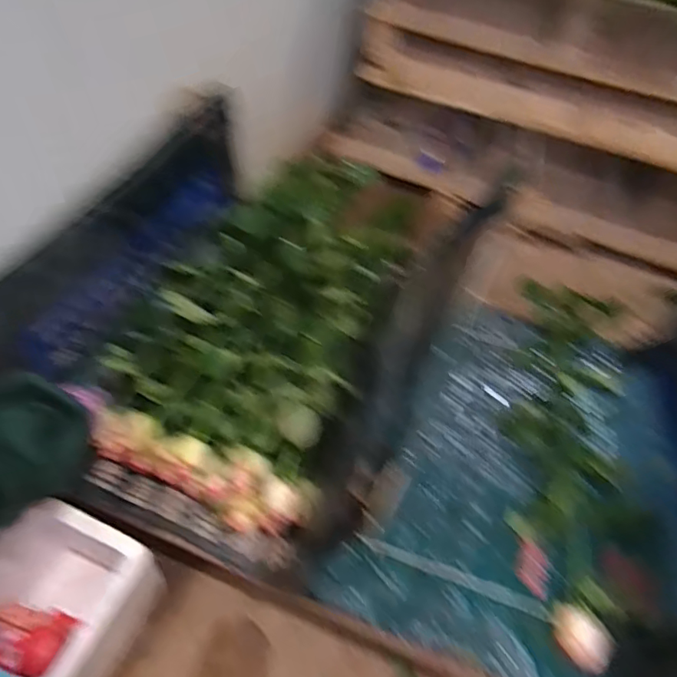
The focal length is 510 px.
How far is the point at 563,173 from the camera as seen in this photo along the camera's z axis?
138.2 cm

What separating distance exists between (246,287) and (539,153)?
953 millimetres

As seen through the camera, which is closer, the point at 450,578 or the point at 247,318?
the point at 450,578

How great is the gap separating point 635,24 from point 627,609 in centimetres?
127.6

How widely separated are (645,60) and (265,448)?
1.266 meters

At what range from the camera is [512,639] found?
64.8 cm

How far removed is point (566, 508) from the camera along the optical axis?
74.5 cm

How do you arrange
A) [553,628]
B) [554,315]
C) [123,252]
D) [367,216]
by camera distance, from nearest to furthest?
[553,628] < [123,252] < [554,315] < [367,216]

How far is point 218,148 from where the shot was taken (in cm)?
88.5

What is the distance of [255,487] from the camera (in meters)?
0.658

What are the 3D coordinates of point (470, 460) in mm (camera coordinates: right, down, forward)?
(205, 190, 801)

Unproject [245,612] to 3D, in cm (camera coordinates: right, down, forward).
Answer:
(-13.0, 38.1, 71.7)

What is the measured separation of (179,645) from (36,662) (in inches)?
6.53

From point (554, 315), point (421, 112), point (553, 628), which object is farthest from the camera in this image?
point (421, 112)

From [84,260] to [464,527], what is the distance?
0.630 metres

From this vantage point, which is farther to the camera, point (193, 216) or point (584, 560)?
point (193, 216)

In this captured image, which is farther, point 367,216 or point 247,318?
point 367,216

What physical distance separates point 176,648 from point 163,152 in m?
0.675

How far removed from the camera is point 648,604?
62.7cm

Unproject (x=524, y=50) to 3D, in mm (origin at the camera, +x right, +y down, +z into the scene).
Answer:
(460, -712, 1271)

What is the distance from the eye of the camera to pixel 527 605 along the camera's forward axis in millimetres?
658

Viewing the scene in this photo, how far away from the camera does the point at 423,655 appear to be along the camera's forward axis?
0.624m

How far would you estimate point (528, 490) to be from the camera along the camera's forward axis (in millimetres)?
771
